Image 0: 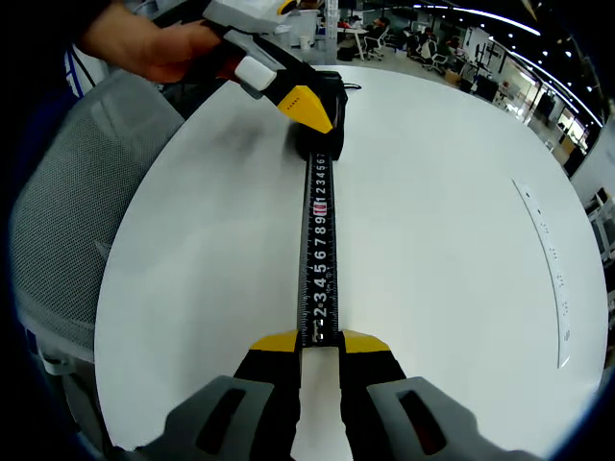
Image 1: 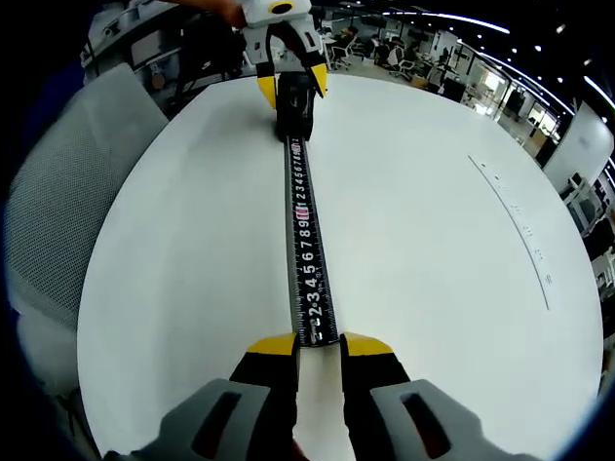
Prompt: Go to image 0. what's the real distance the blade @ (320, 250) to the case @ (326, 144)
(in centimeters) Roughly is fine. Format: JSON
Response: {"value_cm": 11}

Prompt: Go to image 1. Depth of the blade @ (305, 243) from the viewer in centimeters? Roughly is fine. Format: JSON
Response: {"value_cm": 15}

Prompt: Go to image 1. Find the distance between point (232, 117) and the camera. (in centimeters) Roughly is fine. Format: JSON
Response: {"value_cm": 30}

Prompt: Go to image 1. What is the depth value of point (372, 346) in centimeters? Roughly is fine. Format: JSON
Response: {"value_cm": 8}

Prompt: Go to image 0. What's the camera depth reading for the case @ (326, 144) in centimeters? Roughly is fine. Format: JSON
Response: {"value_cm": 19}

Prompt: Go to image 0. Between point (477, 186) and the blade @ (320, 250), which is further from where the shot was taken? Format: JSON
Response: {"value": "point (477, 186)"}

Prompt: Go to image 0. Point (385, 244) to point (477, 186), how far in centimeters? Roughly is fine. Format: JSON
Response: {"value_cm": 17}

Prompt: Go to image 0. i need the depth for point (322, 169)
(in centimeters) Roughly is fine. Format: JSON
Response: {"value_cm": 18}

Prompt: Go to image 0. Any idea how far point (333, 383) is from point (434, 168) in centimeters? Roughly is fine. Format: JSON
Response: {"value_cm": 24}

